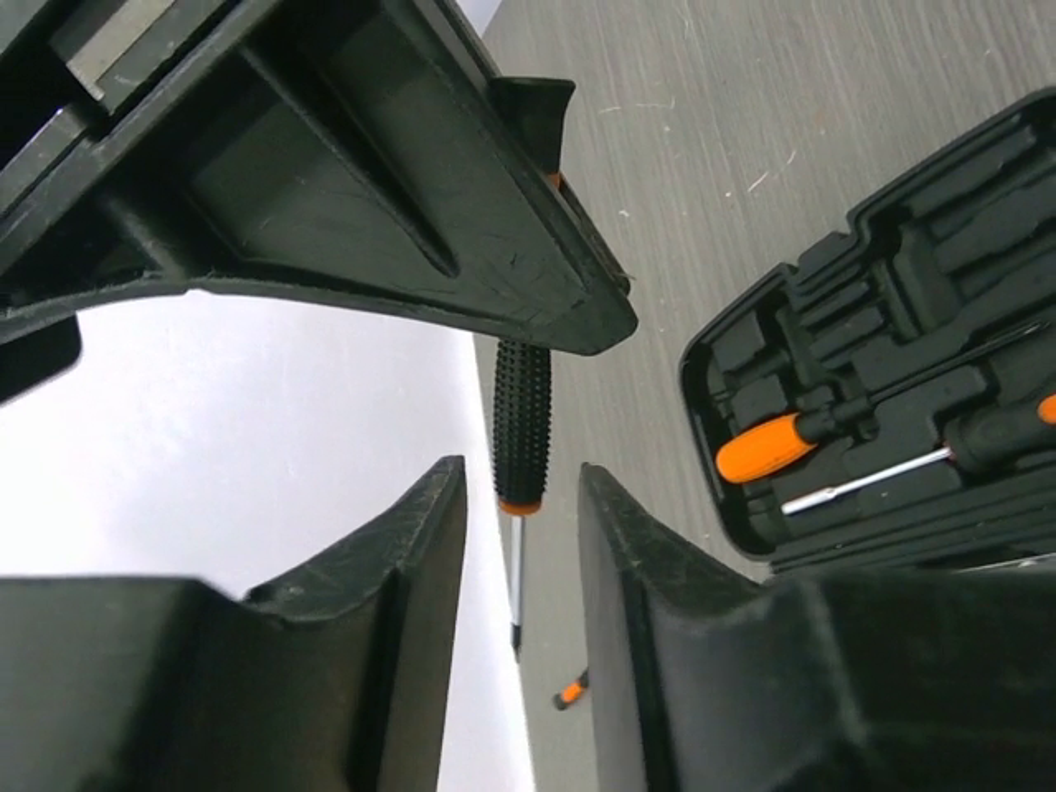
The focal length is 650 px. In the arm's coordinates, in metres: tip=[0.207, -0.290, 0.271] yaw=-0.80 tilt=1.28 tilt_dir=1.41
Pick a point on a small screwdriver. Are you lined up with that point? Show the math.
Small screwdriver: at (995, 436)
Spot straight below the gripper: (519, 472)
Offset right in the picture ≈ -0.010 m, after correcting for the viewing angle (in raw pixels, the point is right of the landing spot)
Offset up in the picture ≈ 0.003 m
Picture right, in the arm's axes = (cos(yaw), sin(yaw)) = (cos(-0.80), sin(-0.80)) = (0.697, -0.717)
Picture up, in the arm's axes = (-sin(yaw), cos(yaw)) = (0.717, 0.697)
Move = offset right × picture right + offset up × picture up = -0.010 × (0.697, -0.717) + 0.003 × (0.717, 0.697) = (-0.005, 0.009) m
Target = tip + move = (0.207, -0.290) + (-0.005, 0.009) = (0.202, -0.281) m
Length of the move = √((-0.005)² + 0.009²) = 0.010 m
Lined up (within 0.02 m)? 0.010 < 0.02, so yes
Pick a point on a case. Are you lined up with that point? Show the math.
Case: at (941, 273)
Spot straight below the gripper: (519, 472)
Offset right in the picture ≈ -0.040 m, after correcting for the viewing angle (in raw pixels, the point is right of the landing spot)
Offset up in the picture ≈ 0.075 m
Picture right, in the arm's axes = (cos(yaw), sin(yaw)) = (cos(-0.80), sin(-0.80)) = (0.697, -0.717)
Picture up, in the arm's axes = (-sin(yaw), cos(yaw)) = (0.717, 0.697)
Move = offset right × picture right + offset up × picture up = -0.040 × (0.697, -0.717) + 0.075 × (0.717, 0.697) = (0.026, 0.081) m
Target = tip + move = (0.207, -0.290) + (0.026, 0.081) = (0.233, -0.209) m
Length of the move = √(0.026² + 0.081²) = 0.085 m
Lined up (within 0.02 m)? 0.085 ≥ 0.02, so no
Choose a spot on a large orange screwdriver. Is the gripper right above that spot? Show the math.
Large orange screwdriver: at (761, 452)
Spot straight below the gripper: (519, 472)
Offset right in the picture ≈ -0.130 m, after correcting for the viewing angle (in raw pixels, the point is right of the landing spot)
Offset up in the picture ≈ -0.015 m, after correcting for the viewing angle (in raw pixels, the point is above the landing spot)
Picture right, in the arm's axes = (cos(yaw), sin(yaw)) = (cos(-0.80), sin(-0.80)) = (0.697, -0.717)
Picture up, in the arm's axes = (-sin(yaw), cos(yaw)) = (0.717, 0.697)
Move = offset right × picture right + offset up × picture up = -0.130 × (0.697, -0.717) + (-0.015) × (0.717, 0.697) = (-0.101, 0.083) m
Target = tip + move = (0.207, -0.290) + (-0.101, 0.083) = (0.106, -0.207) m
Length of the move = √((-0.101)² + 0.083²) = 0.131 m
Lined up (within 0.02 m)? 0.131 ≥ 0.02, so no
